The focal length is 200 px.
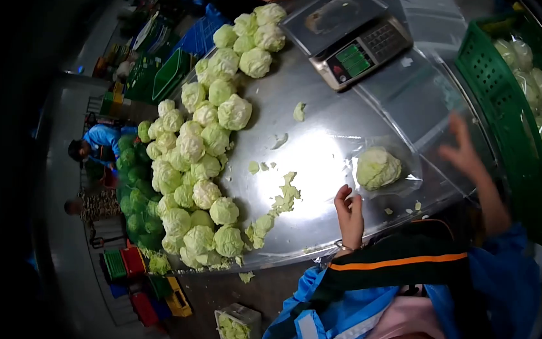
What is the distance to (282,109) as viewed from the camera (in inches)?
28.21

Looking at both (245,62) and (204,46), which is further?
(204,46)

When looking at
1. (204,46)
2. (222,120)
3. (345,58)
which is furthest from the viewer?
(204,46)

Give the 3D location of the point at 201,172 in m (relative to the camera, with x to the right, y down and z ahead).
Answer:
(-0.297, 0.012, 0.807)

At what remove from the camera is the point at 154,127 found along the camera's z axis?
3.737 ft

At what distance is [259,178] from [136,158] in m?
1.139

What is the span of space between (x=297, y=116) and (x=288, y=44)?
356mm

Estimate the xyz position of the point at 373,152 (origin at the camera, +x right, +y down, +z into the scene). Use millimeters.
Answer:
(251, -41, 442)

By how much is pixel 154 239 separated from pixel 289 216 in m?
1.129

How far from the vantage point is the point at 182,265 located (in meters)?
1.165

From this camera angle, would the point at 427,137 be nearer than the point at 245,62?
Yes

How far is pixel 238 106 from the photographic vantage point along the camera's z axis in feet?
2.334

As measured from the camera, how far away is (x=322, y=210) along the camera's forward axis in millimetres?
618

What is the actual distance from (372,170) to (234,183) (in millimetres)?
572

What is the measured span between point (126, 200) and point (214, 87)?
39.46 inches

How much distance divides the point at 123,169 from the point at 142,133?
1.109 feet

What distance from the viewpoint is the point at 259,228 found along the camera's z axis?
28.56 inches

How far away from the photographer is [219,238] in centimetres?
71.0

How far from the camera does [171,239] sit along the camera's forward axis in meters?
0.800

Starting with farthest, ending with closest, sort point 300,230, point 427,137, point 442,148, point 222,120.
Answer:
1. point 222,120
2. point 300,230
3. point 427,137
4. point 442,148

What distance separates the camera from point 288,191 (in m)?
0.675

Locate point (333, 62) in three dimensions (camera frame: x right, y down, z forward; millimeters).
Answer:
(188, -331, 529)

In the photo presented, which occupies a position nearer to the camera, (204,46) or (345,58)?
(345,58)
